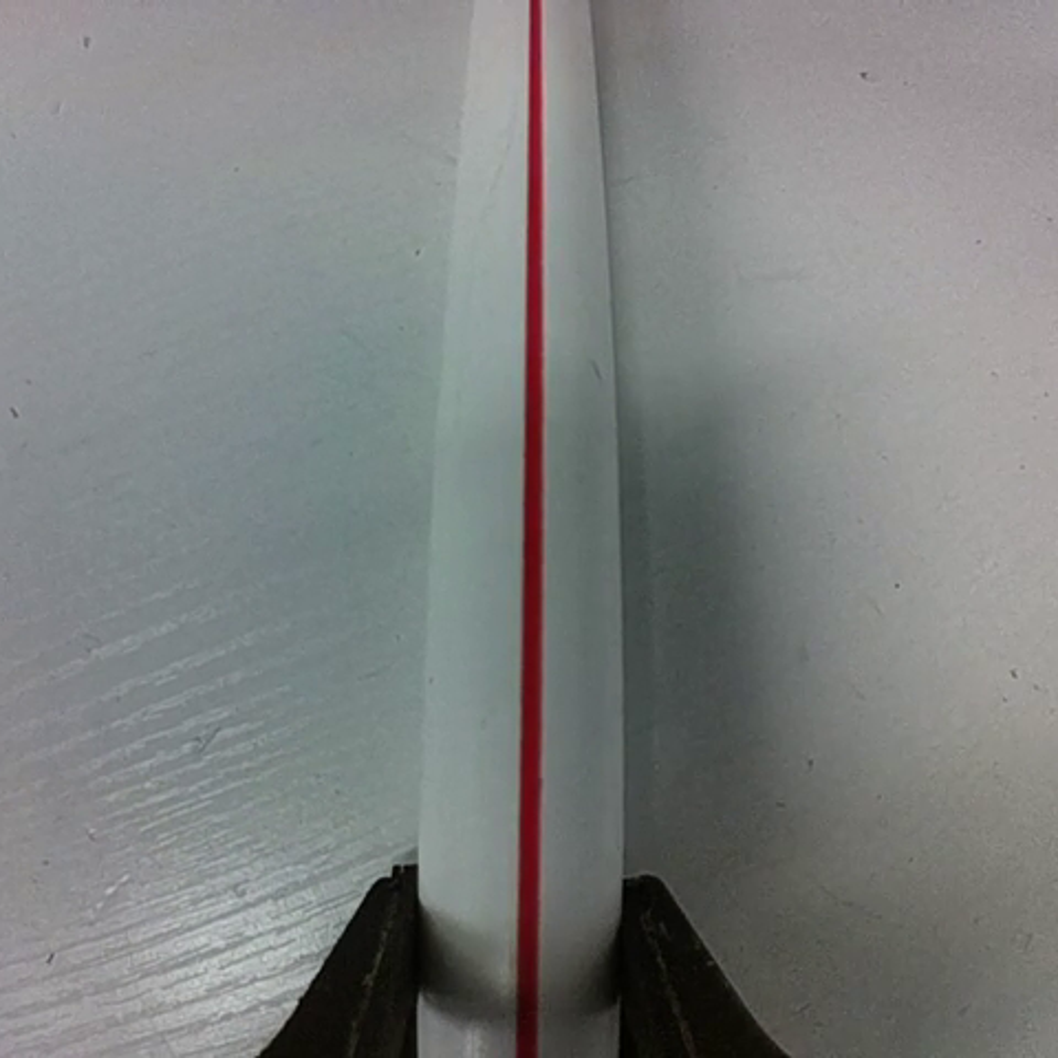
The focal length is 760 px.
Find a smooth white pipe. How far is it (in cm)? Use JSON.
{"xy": [488, 805], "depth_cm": 9.5}
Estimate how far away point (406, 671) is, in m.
0.107
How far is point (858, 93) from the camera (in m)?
0.158
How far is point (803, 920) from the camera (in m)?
0.098
